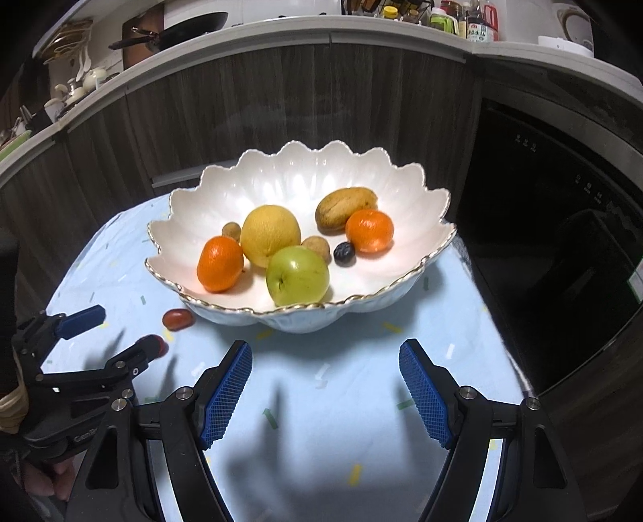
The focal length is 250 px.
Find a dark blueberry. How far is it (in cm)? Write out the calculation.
Position in the image: (344, 252)
Edge pixels: (342, 242), (346, 266)
Apparent size = sqrt((346 - 342)^2 + (266 - 242)^2) = 24 px
Actual size ≈ 2.2 cm
Depth = focal length * actual size / apparent size = 250 * 2.2 / 24 = 22.9 cm
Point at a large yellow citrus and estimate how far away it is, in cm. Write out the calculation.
Position in the image: (270, 234)
Edge pixels: (243, 251), (293, 215)
Apparent size = sqrt((293 - 243)^2 + (251 - 215)^2) = 62 px
Actual size ≈ 5.2 cm
Depth = focal length * actual size / apparent size = 250 * 5.2 / 62 = 21.0 cm
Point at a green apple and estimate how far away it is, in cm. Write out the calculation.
Position in the image: (296, 275)
Edge pixels: (265, 278), (329, 273)
Apparent size = sqrt((329 - 265)^2 + (278 - 273)^2) = 64 px
Actual size ≈ 4.7 cm
Depth = focal length * actual size / apparent size = 250 * 4.7 / 64 = 18.4 cm
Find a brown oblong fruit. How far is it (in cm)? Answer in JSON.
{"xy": [345, 208], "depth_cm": 24.6}
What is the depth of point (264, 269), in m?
0.228
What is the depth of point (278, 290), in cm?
17.4
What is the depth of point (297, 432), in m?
0.137
